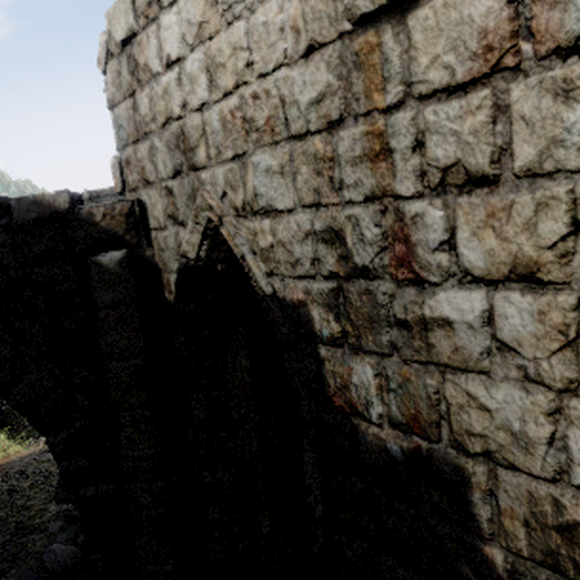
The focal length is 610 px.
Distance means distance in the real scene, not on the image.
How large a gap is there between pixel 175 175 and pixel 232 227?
3.45 ft

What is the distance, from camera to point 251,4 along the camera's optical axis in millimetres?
3846

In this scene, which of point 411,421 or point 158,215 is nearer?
point 411,421

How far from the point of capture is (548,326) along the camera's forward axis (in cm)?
263

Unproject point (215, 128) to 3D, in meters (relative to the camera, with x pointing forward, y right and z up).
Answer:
(4.45, -0.56, 1.16)

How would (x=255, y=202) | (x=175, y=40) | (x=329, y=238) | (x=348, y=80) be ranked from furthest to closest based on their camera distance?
1. (x=175, y=40)
2. (x=255, y=202)
3. (x=329, y=238)
4. (x=348, y=80)

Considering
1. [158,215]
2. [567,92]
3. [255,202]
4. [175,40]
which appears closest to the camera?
[567,92]

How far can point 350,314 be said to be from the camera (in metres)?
3.59

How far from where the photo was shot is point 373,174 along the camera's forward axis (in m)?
3.26

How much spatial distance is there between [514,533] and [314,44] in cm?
264

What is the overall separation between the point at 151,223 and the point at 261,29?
2441 mm

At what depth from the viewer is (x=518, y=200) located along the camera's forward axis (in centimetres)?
264

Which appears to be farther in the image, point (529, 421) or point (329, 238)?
point (329, 238)

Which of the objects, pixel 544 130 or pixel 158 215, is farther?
pixel 158 215

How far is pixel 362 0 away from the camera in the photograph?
3.01m

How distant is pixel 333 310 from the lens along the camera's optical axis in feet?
12.2

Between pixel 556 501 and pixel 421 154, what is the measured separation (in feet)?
5.26

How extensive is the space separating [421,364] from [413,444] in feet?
1.53

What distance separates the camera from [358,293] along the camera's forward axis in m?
3.51

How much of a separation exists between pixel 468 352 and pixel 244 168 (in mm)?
2034

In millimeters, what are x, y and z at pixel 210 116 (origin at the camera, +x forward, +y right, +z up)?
(4488, -611, 1255)

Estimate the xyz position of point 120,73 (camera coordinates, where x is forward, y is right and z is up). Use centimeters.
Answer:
(571, -163, 205)

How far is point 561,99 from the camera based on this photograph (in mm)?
2443
